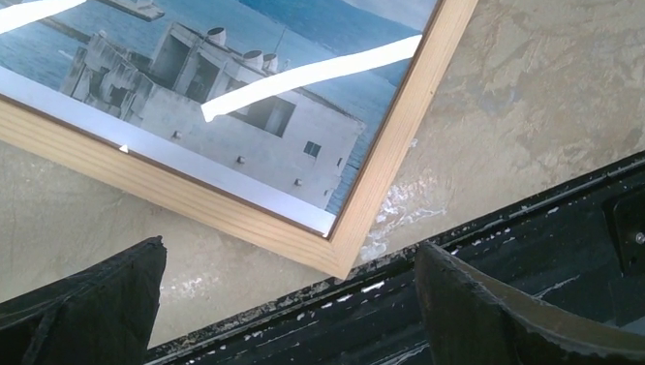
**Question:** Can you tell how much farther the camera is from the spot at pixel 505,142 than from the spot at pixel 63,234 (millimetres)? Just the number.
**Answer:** 60

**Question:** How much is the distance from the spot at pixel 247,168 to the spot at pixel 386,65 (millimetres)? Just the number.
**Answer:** 117

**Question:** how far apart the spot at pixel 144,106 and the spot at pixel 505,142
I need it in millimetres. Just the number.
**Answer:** 253

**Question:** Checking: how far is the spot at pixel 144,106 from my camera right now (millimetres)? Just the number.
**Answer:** 252

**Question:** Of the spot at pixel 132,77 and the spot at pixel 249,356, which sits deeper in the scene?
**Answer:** spot at pixel 249,356

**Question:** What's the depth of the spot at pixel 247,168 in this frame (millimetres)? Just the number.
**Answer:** 272

